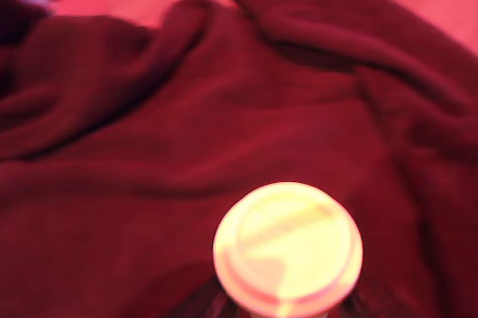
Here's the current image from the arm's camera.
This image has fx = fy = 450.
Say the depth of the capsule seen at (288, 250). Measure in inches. I'd estimate 4.2 in.
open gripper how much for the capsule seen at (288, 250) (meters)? Around 0.035 m across.
